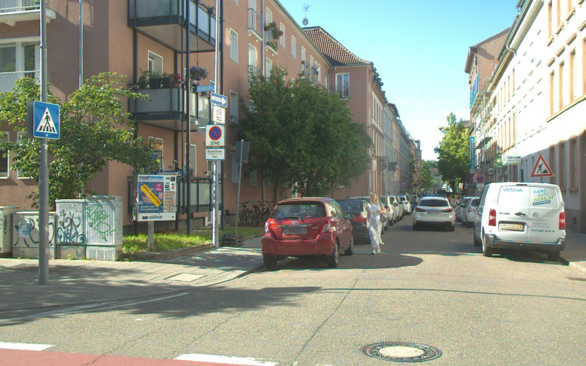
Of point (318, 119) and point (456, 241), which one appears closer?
point (456, 241)

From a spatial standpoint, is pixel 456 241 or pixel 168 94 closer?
pixel 168 94

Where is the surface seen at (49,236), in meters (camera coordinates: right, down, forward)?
(-5.60, 1.18, 13.24)

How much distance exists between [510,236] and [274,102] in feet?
45.9

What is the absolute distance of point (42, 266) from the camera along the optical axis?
12.2 meters

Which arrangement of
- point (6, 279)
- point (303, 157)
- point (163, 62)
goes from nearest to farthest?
1. point (6, 279)
2. point (163, 62)
3. point (303, 157)

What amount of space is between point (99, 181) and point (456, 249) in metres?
10.6

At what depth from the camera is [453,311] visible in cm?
766

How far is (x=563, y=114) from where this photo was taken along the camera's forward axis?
84.1ft

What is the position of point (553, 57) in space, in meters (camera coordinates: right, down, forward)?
(12.38, -5.71, 27.25)

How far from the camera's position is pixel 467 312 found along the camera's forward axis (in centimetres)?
749

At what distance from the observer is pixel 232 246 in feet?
53.7

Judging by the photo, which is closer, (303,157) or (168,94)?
(168,94)

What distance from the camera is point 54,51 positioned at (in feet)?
57.5

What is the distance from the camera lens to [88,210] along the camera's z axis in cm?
1301

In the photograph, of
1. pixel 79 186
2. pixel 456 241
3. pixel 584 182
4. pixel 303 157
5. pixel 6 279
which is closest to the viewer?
pixel 6 279

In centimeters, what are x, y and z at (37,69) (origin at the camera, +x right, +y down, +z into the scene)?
(-800, -341, 1802)

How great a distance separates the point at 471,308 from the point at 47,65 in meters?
14.8

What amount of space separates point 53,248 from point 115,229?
1608mm

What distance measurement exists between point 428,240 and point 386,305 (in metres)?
11.9

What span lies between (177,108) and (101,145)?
12.8 feet

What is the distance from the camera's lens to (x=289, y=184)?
3399 centimetres

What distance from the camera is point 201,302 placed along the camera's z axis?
8.63m
